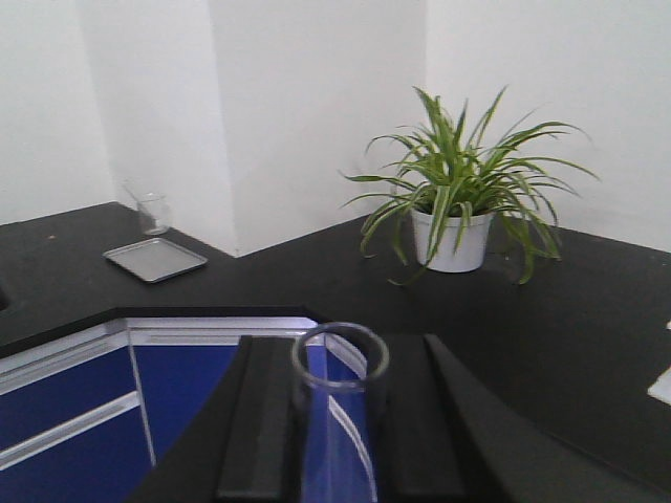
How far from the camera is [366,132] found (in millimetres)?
1401

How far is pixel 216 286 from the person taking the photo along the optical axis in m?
1.067

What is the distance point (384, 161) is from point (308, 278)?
52.7cm

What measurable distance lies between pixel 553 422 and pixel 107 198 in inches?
58.20

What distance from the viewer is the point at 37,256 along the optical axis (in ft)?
4.128

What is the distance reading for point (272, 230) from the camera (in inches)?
49.27

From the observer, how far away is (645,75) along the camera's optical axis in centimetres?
112.2

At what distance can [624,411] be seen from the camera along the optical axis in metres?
0.678

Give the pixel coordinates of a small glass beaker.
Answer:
(153, 213)

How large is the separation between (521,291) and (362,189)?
1.864 ft

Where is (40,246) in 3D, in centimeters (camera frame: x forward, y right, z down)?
(131.9, -74.9, 2.7)

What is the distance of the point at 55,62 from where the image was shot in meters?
1.484

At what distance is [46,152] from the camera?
1528 millimetres

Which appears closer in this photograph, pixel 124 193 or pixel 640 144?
pixel 640 144

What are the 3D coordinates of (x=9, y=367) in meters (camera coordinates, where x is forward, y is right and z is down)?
(0.918, -0.575, 0.232)

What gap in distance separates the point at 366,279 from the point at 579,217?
0.610 m

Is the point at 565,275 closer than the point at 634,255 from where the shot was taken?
Yes

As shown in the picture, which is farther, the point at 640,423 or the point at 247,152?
the point at 247,152
